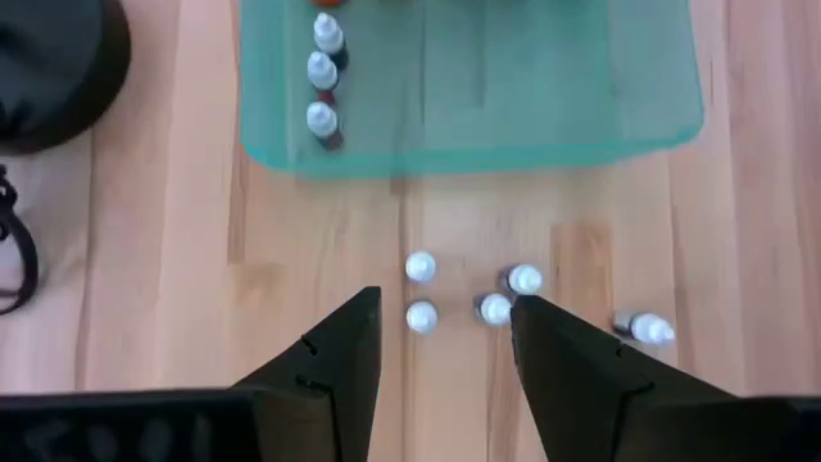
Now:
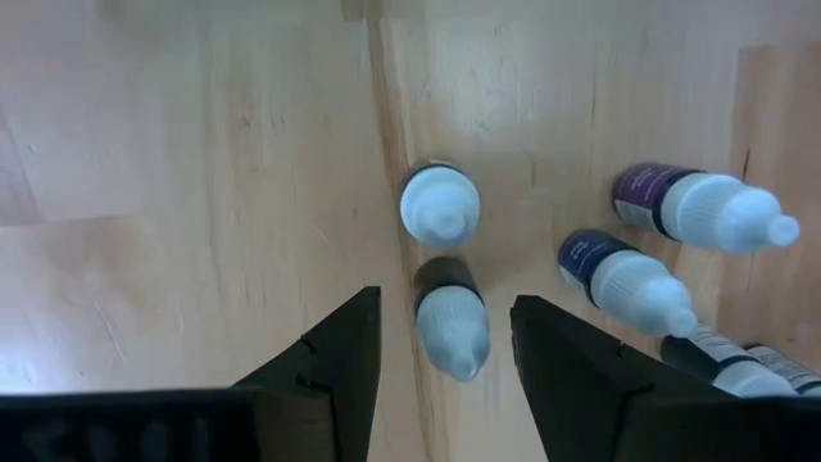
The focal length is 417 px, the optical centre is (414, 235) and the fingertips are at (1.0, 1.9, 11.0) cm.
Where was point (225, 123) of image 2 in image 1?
[335, 230]
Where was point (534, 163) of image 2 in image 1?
[464, 259]
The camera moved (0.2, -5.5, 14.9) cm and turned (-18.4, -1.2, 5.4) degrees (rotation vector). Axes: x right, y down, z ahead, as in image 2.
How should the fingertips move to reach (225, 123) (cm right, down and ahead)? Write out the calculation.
Match in image 1: (335, 230)
Lens distortion: small
Corrected for the turn = (335, 230) rotated by (18.4, 1.2, -5.4) degrees = (333, 99)
Parallax in x = 333 - 225 = 108 px
Pixels from centre = 333 - 414 = -81 px
Depth = (focal length × move right - pixels from centre × move ahead) / parallax = (417 × 0.2 - (-81) × 14.9) / 108 = (83.4 - (-1206.9)) / 108 = 1290.3 / 108 = 11.9 cm
Right of the camera = (x - centre x) × depth / focal length = (225 - 414) × 11.9 / 417 = -5.4 cm
Down from the camera = (y - centre y) × depth / focal length = (123 - 235) × 11.9 / 417 = -3.2 cm
From the fingertips = (right, down, depth) - fingertips = (-5.4, -3.2, 11.9) - (1.0, 1.9, 11.0) = (-6.4, -5.1, 0.9) cm
Would the fingertips close on that exact spot? no
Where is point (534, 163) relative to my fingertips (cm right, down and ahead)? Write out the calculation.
Match in image 1: (464, 259)
Lens distortion: small
Corrected for the turn = (464, 259) rotated by (18.4, 1.2, -5.4) degrees = (471, 117)
Parallax in x = 471 - 534 = -63 px
Pixels from centre = 471 - 414 = 57 px
Depth = (focal length × move right - pixels from centre × move ahead) / parallax = (417 × 0.2 - 57 × 14.9) / (-63) = (83.4 - 849.3) / (-63) = -765.9 / (-63) = 12.2 cm
Right of the camera = (x - centre x) × depth / focal length = (534 - 414) × 12.2 / 417 = 3.5 cm
Down from the camera = (y - centre y) × depth / focal length = (163 - 235) × 12.2 / 417 = -2.1 cm
From the fingertips = (right, down, depth) - fingertips = (3.5, -2.1, 12.2) - (1.0, 1.9, 11.0) = (2.5, -4.0, 1.2) cm
Would the fingertips close on that exact spot? no
